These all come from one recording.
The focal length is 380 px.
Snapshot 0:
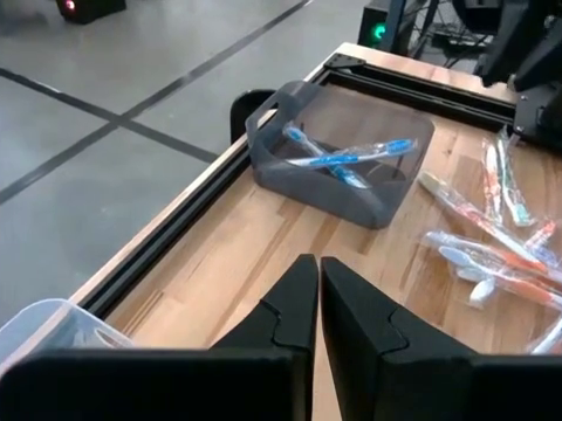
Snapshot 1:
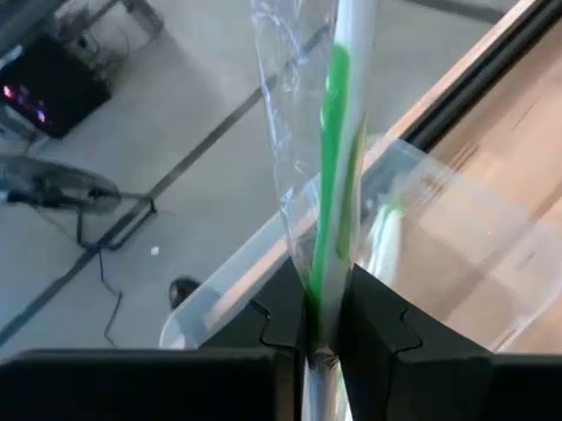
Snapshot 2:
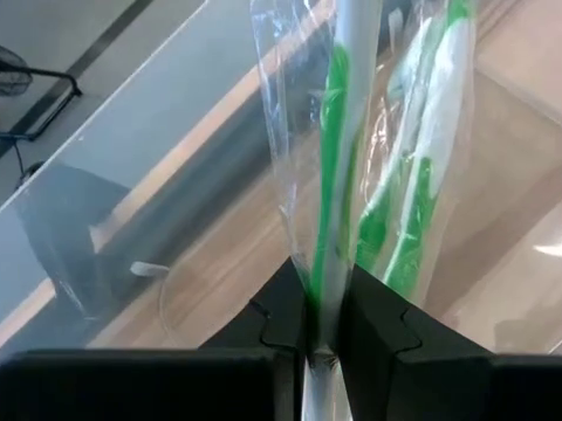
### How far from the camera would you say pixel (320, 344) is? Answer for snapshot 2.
9 centimetres.

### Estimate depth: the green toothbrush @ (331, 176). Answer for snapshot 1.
Looks like 6 centimetres.

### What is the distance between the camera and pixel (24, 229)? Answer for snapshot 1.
It's about 210 centimetres away.

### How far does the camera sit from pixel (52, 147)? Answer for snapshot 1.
Estimated at 243 centimetres.

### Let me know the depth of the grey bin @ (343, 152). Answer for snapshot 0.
That's 48 centimetres.

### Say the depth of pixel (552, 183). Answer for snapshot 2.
Its depth is about 14 centimetres.

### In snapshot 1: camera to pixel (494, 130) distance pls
It's about 30 centimetres away.

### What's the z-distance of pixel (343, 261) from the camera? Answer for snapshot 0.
Roughly 40 centimetres from the viewpoint.

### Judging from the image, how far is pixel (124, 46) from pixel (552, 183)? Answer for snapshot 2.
159 centimetres

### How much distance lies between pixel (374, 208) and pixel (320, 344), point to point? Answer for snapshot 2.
Close to 5 centimetres.

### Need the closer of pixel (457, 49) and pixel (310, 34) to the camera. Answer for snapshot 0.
Pretty sure it's pixel (457, 49).

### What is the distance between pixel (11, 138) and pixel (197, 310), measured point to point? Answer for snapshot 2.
My estimate is 171 centimetres.

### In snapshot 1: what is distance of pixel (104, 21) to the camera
Roughly 274 centimetres from the viewpoint.

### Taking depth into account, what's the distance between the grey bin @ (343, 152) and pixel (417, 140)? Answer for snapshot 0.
Somewhere around 9 centimetres.

